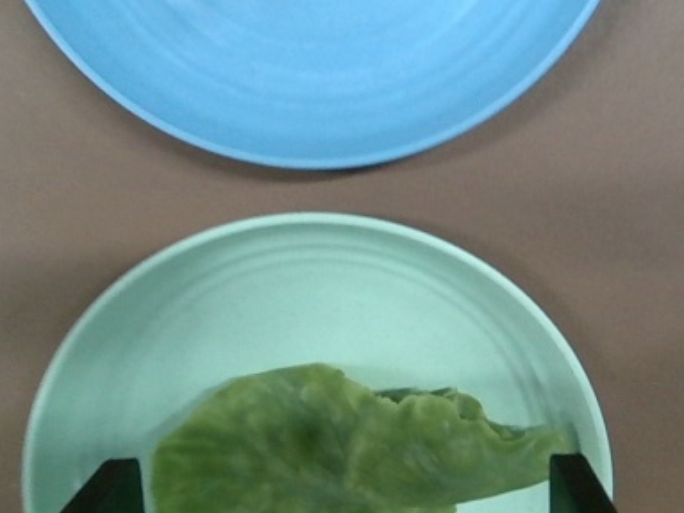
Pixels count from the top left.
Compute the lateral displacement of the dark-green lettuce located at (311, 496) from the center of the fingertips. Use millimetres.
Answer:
Best guess: 18 millimetres left.
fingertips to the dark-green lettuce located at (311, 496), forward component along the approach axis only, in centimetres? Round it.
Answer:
That'd be 8 centimetres.
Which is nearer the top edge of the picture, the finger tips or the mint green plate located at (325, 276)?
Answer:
The mint green plate located at (325, 276) is closer to the top edge than the finger tips.
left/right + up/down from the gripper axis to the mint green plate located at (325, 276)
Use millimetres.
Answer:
The gripper should go 12 millimetres left and 29 millimetres up.
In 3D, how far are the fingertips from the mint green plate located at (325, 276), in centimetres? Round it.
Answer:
8 centimetres from the fingertips.
